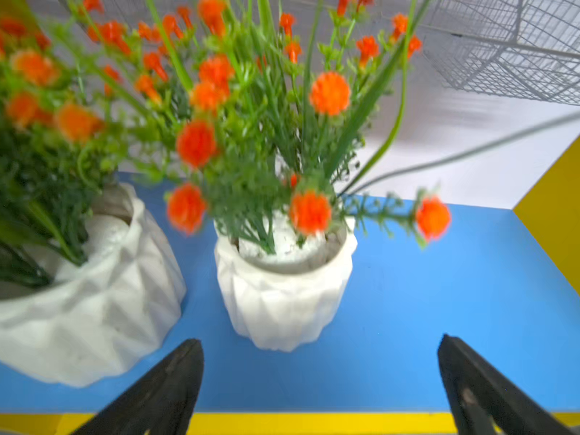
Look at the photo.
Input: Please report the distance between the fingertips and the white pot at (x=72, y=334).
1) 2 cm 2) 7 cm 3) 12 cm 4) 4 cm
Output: 3)
